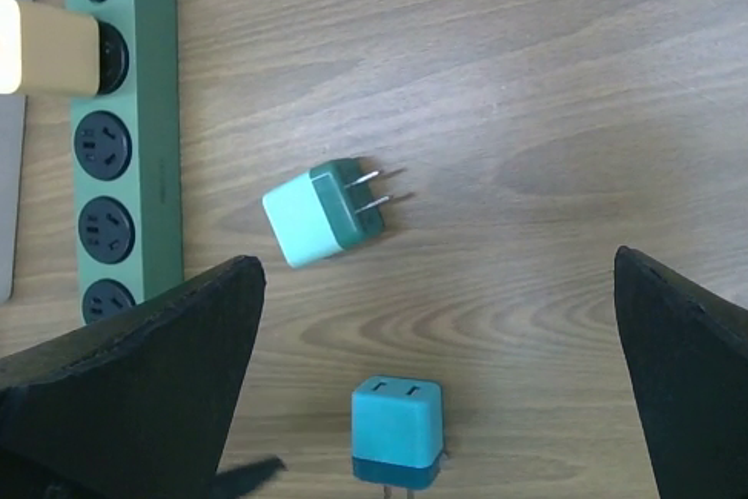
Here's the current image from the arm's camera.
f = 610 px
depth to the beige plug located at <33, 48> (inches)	10.4
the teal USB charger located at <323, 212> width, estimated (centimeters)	5.1
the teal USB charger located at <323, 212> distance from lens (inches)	11.1
